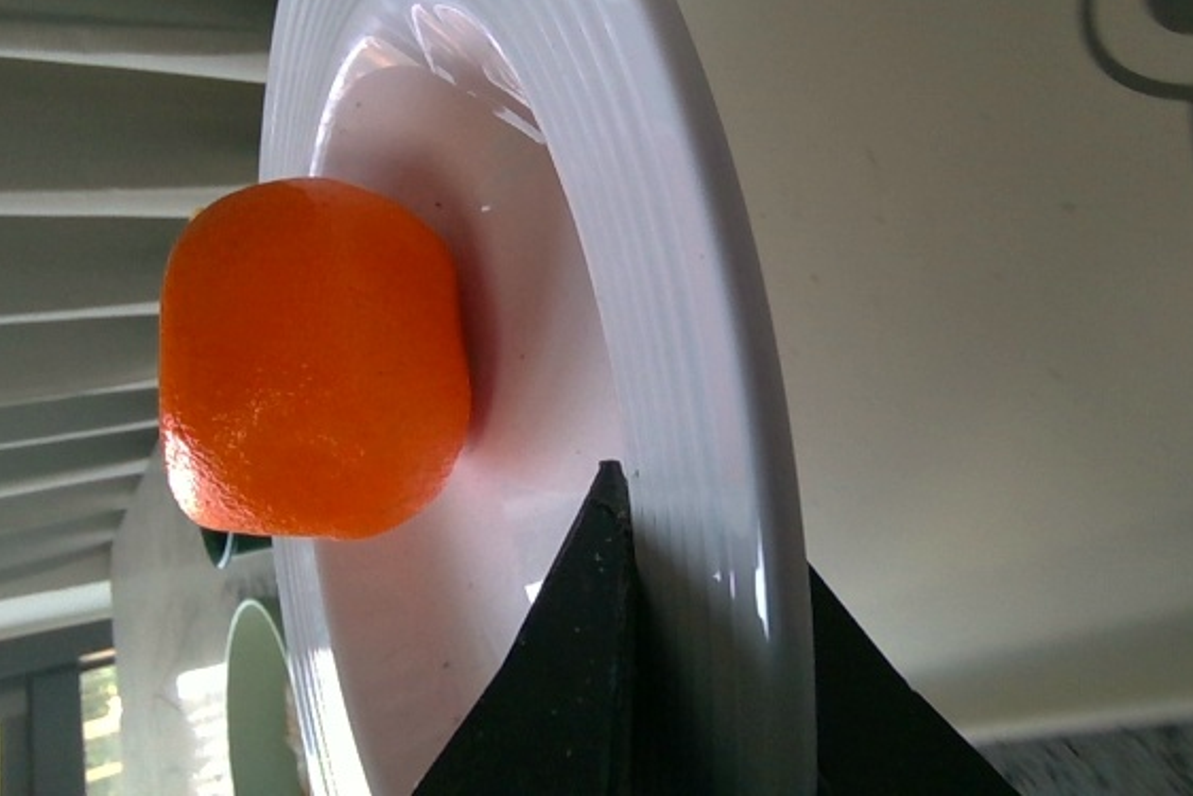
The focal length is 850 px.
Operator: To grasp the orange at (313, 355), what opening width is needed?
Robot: 53 mm
